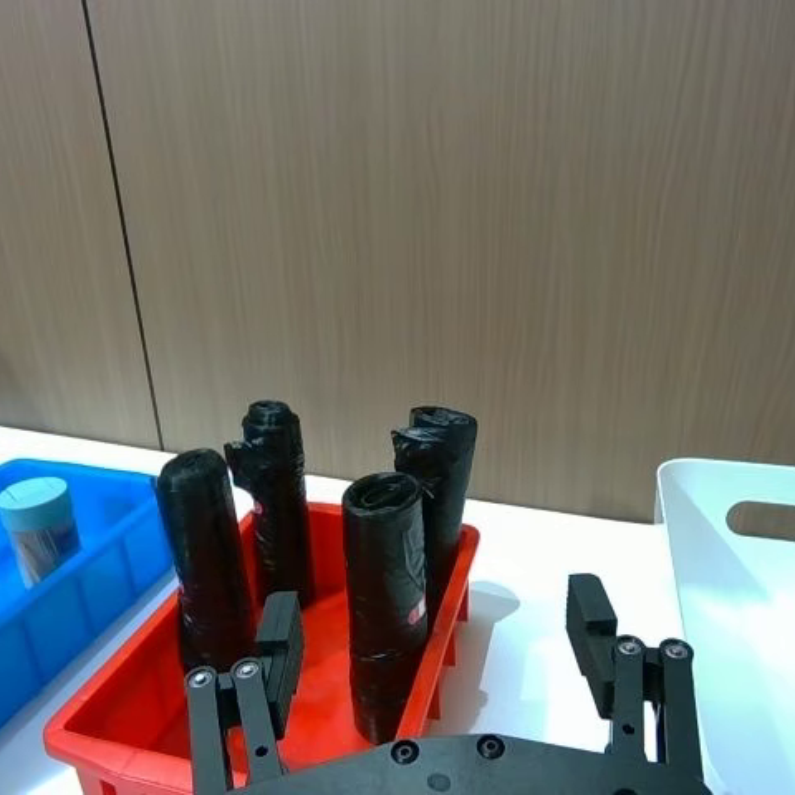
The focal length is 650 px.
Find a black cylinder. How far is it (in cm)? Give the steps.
Position in the image: (380, 504)
Endpoints: (348, 609), (424, 606)
Apparent span = √((424 - 348)² + (609 - 606)²) = 76 px
Actual span ≈ 4.2 cm
Depth = focal length × actual span / apparent span = 650 × 4.2 / 76 = 35.9 cm
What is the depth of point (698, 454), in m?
0.577
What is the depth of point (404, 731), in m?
0.314
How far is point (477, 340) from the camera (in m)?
0.602
